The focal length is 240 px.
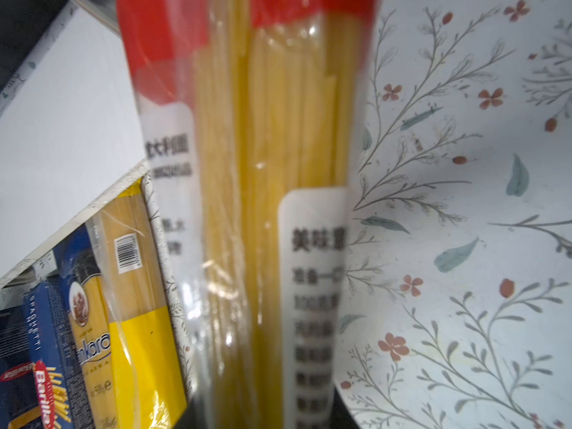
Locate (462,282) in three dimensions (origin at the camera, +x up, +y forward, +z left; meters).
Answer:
(-0.044, 0.177, -0.121)

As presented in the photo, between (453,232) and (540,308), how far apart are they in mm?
61

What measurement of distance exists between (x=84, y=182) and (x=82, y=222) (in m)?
0.048

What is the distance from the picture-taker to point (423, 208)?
0.186 metres

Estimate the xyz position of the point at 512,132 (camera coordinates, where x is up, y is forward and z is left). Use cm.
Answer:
(5.1, 17.0, -14.8)

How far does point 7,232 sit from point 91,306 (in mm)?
150

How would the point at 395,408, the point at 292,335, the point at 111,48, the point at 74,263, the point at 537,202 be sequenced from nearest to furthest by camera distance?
the point at 292,335 → the point at 537,202 → the point at 395,408 → the point at 111,48 → the point at 74,263

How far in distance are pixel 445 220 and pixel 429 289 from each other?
4.8 centimetres

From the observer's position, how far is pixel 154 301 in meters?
0.256

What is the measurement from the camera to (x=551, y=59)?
6.45 inches

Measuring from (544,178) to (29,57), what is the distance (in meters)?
0.725

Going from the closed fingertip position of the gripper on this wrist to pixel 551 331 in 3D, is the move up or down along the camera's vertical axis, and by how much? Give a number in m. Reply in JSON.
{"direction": "down", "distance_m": 0.018}

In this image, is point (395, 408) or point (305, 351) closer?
point (305, 351)

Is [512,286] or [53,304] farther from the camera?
[53,304]

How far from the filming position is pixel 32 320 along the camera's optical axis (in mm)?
305

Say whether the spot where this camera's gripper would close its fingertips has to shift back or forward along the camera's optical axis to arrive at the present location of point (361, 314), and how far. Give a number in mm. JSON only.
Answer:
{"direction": "forward", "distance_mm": 105}

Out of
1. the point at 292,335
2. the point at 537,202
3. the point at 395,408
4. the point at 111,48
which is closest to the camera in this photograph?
the point at 292,335

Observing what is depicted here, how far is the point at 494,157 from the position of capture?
173mm

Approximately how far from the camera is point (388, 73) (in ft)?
0.642

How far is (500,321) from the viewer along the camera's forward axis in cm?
17.0

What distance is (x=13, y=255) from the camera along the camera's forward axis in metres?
0.279

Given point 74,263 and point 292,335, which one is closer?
point 292,335

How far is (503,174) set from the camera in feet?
0.560

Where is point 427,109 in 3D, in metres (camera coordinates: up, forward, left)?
(0.073, 0.186, -0.105)

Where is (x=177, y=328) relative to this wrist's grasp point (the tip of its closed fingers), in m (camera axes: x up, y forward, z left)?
(-0.073, 0.172, 0.117)

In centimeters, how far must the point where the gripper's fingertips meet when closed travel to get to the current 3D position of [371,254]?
12.9

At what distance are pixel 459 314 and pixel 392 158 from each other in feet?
0.372
